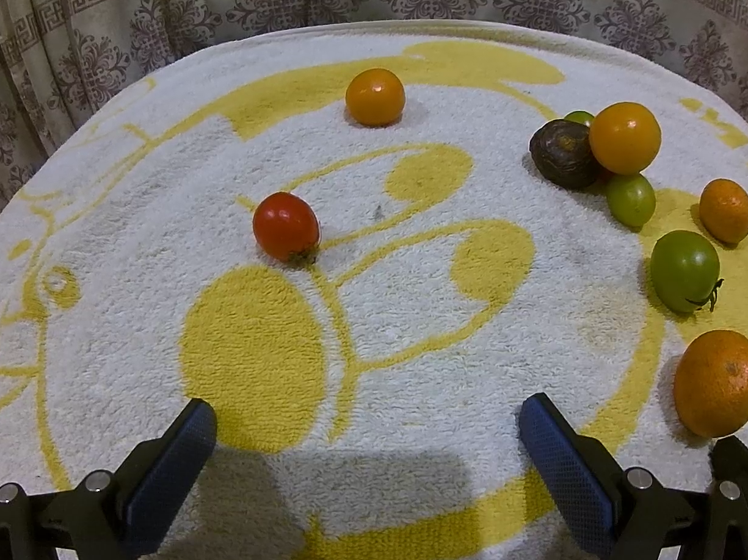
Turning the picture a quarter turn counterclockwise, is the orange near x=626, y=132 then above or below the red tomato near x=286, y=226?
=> above
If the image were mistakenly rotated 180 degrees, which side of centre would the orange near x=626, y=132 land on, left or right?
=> left
